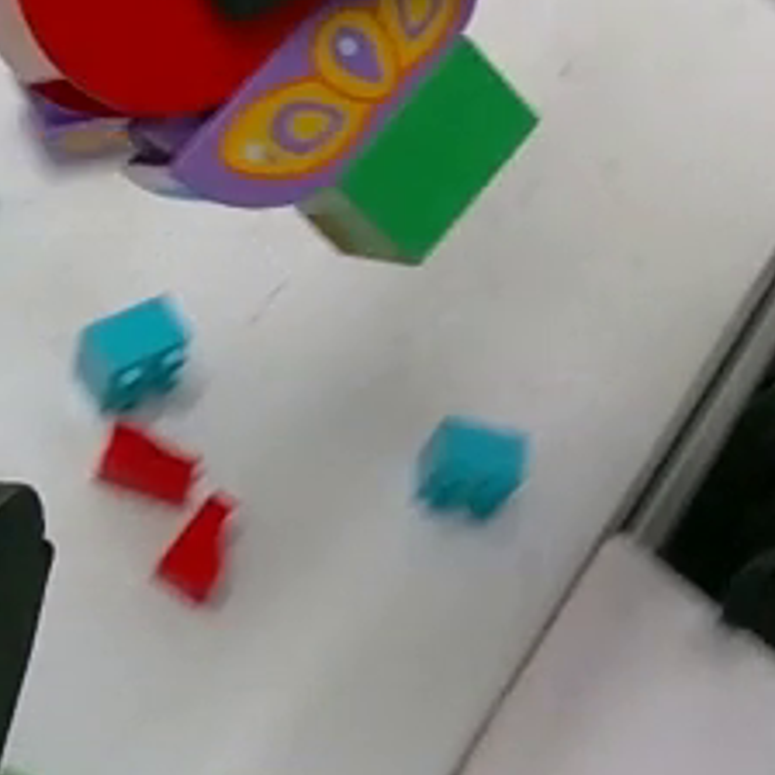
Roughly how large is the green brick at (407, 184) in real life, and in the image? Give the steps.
True size ≈ 3.5 cm
Edge pixels: (345, 250), (503, 85)
Size in pixels = √((503 − 345)² + (250 − 85)²) = 228 px
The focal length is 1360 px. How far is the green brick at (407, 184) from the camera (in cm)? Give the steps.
Depth = focal length × true size ÷ size in pixels = 1360 × 3.5 ÷ 228 = 20.9 cm
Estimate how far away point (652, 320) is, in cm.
58.5
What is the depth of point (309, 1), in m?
0.19
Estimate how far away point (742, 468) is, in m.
0.55
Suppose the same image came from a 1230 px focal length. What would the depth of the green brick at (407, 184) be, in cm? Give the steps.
Depth = focal length × true size ÷ size in pixels = 1230 × 3.5 ÷ 228 = 18.9 cm
